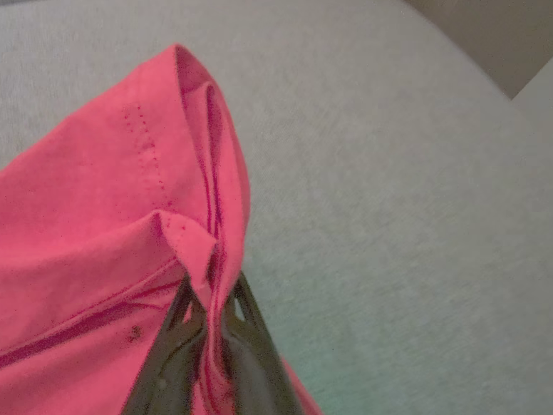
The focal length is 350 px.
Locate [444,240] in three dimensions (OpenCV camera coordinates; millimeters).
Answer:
(95, 20, 222)

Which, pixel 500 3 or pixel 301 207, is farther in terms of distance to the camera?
pixel 500 3

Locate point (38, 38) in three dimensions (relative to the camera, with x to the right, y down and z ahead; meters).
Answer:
(-0.198, -0.144, 0.276)

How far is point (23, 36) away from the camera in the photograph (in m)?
0.28

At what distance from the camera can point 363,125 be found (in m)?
0.27

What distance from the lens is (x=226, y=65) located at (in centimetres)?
28.2

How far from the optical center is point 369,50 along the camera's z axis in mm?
333

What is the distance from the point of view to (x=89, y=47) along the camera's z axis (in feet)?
0.90

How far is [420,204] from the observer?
235 mm

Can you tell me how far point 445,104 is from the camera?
30.4cm

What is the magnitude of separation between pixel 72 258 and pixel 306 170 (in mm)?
148

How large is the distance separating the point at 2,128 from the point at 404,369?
0.899 feet

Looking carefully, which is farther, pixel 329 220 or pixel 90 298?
pixel 329 220

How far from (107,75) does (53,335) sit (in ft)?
0.65

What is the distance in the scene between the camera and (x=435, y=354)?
0.592 ft

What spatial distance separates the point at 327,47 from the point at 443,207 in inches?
6.73

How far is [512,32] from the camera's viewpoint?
48.2cm

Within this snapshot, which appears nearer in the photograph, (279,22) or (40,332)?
(40,332)

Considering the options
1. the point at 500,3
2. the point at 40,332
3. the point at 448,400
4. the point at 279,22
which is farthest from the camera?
the point at 500,3

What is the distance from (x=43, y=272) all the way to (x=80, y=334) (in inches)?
1.23

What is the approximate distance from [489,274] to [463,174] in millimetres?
74

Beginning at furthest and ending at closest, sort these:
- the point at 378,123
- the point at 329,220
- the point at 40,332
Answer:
the point at 378,123
the point at 329,220
the point at 40,332

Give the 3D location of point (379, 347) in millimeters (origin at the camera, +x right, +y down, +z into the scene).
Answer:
(50, 69, 179)
